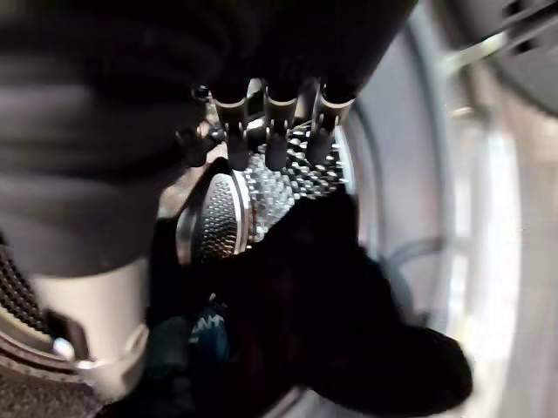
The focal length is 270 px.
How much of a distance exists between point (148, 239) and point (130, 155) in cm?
3.6

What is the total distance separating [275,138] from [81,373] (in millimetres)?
135

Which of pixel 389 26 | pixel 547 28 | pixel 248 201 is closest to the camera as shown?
pixel 389 26

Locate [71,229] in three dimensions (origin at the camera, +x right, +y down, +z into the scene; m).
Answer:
(-0.053, 0.001, 0.072)

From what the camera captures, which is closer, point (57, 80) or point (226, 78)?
point (57, 80)

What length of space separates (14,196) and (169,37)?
5.1 cm

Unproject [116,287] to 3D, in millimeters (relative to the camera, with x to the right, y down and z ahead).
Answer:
(-54, 22, 95)

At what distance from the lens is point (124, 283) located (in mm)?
96

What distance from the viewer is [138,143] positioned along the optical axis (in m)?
0.064

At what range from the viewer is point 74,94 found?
4.8 cm

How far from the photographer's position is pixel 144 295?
0.357 feet

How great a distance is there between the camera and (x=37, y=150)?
0.055 metres

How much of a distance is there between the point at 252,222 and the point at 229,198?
0.075 metres

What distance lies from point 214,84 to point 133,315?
3.56 inches

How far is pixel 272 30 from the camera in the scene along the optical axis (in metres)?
0.061

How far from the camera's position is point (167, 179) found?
0.079m

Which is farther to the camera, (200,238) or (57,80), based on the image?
(200,238)

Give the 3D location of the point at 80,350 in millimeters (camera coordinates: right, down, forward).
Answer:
(-76, 50, 108)

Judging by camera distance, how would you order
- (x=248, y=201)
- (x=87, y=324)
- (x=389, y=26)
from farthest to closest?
(x=248, y=201) > (x=87, y=324) > (x=389, y=26)

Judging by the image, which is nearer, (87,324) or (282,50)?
(282,50)

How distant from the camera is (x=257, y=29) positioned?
0.193ft

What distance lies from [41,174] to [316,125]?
0.326 feet

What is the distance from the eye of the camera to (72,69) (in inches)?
1.75
